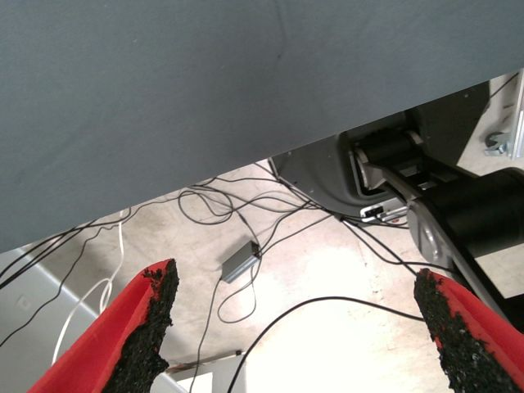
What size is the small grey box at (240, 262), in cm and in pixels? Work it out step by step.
Actual size ≈ 23.5 cm
Opposite edges: (222, 277), (258, 248)
Size in the image = √((258 - 222)² + (277 - 248)²) = 46 px
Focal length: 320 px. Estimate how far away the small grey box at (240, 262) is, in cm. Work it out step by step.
Distance from the camera = focal length · actual size / size in the image = 320 · 23.5 / 46 = 163.5 cm
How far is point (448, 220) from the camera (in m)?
0.50
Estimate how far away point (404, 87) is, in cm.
22.5
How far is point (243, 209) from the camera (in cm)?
146.0
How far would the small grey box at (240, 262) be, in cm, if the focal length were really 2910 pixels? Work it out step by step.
Distance from the camera = focal length · actual size / size in the image = 2910 · 23.5 / 46 = 1486.6 cm
